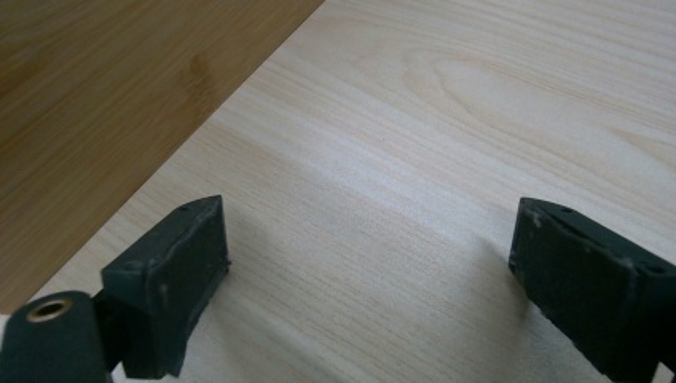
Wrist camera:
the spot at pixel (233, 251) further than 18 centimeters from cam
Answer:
No.
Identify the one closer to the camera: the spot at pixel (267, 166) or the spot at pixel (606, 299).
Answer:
The spot at pixel (606, 299) is closer.
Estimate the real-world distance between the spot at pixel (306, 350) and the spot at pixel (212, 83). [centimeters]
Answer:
9.3 centimeters or so.
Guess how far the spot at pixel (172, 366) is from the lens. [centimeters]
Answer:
Estimated at 6.3 centimeters.
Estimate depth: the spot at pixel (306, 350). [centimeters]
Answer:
Estimated at 9.1 centimeters.
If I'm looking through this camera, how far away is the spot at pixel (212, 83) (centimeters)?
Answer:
Maybe 12.2 centimeters.
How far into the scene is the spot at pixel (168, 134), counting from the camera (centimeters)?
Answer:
11.4 centimeters or so.
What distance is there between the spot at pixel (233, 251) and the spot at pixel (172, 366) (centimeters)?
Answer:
My estimate is 4.3 centimeters.
